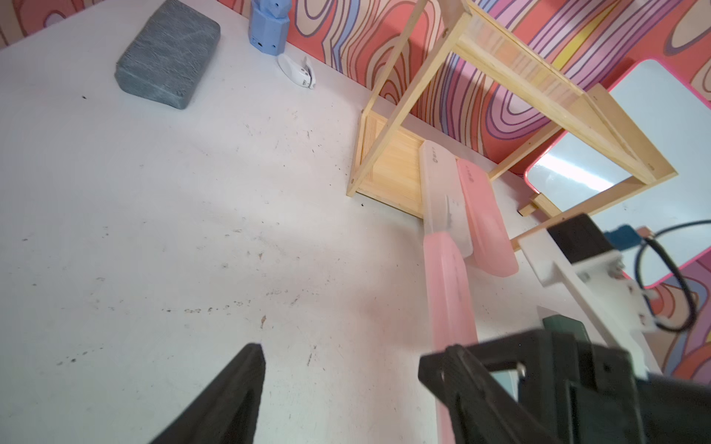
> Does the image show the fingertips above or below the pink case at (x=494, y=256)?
below
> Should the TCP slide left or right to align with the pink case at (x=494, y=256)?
right
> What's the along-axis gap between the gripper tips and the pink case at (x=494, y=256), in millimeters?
approximately 251 mm
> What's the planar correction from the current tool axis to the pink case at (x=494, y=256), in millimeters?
210 mm to the right, 132 mm down
